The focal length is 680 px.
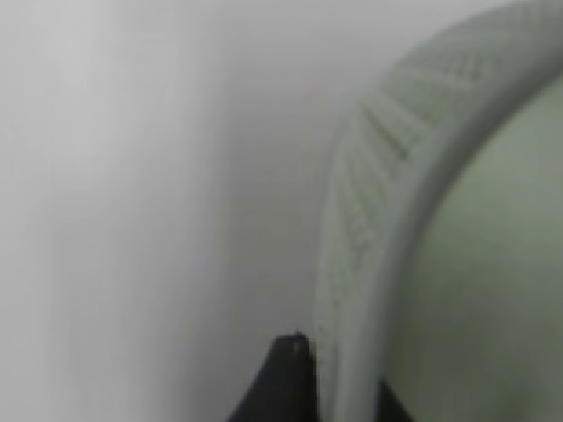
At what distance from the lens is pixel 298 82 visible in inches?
7.93

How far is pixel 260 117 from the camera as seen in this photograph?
0.669 feet

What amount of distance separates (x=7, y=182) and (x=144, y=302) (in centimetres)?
5.5

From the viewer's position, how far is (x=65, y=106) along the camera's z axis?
20.1 cm

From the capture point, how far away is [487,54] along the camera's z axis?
18.8 centimetres

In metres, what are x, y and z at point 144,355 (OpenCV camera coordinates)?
(-0.045, 0.047, 0.222)

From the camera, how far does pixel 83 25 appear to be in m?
0.195

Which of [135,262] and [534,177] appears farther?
[135,262]

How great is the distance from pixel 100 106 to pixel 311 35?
0.214 ft

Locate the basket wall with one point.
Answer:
(387,204)

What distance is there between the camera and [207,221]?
0.212 metres

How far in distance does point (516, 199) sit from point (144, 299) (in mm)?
118

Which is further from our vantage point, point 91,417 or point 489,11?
point 91,417

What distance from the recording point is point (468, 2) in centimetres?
19.7

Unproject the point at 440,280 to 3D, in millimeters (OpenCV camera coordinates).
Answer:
(45, 20, 189)

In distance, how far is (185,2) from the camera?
0.639 feet

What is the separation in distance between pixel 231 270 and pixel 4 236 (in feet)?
0.226
